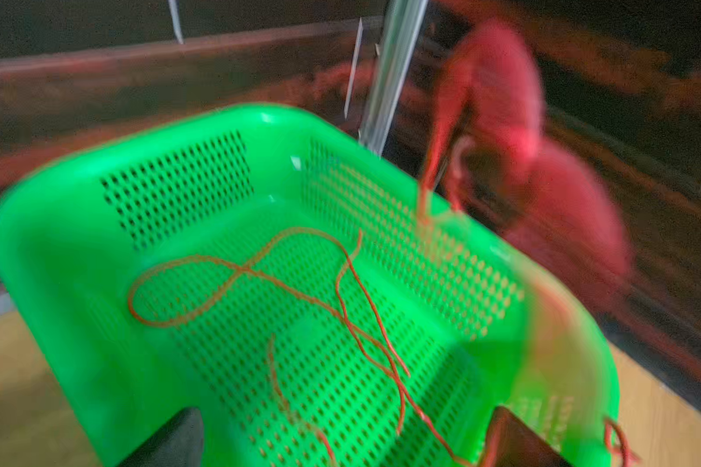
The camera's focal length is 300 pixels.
Please give the three-axis offset from the jaws to the green plastic basket at [199, 186]. (Unit: centimetres) The fingertips will meet the green plastic basket at [199, 186] after a gripper-frame move of 13.6 centimeters left, 1.4 centimeters up and 23.1 centimeters forward.
